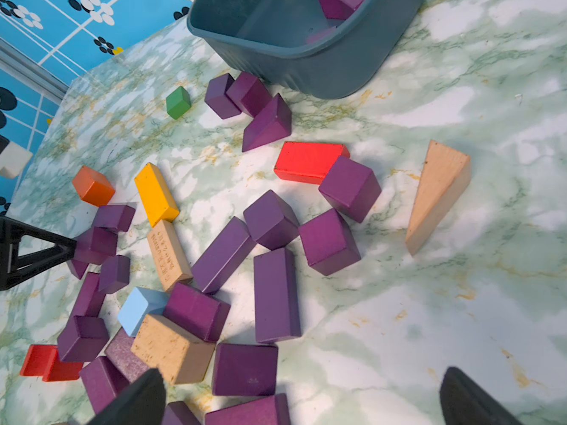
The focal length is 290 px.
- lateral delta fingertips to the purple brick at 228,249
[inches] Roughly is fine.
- About 2 inches left.
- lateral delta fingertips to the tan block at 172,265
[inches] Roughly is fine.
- About 4 inches left.
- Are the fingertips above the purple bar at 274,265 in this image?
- No.
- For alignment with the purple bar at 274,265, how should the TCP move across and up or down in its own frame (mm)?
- It's 16 millimetres left and 34 millimetres down in the gripper's frame.
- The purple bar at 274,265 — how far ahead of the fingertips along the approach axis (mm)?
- Roughly 114 millimetres ahead of the tips.
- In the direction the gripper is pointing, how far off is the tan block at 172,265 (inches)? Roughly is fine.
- 6 inches along the approach axis.
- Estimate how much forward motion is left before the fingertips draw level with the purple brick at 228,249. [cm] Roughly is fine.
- 14 centimetres along the approach axis.
